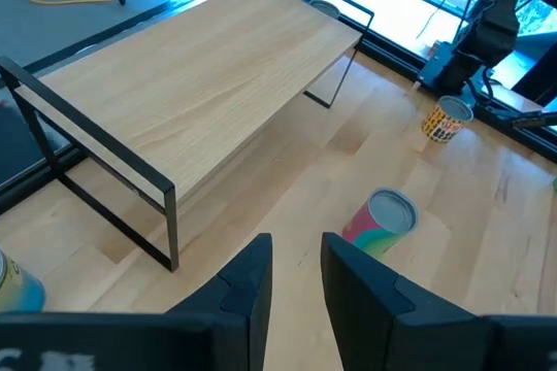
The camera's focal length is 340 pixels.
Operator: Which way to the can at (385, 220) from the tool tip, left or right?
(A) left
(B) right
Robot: B
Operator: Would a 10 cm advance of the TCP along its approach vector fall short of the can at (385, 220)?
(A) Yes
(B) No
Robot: A
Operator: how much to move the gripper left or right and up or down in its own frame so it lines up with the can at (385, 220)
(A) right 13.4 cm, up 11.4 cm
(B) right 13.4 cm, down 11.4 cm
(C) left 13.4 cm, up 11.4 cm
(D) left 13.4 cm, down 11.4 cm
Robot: B
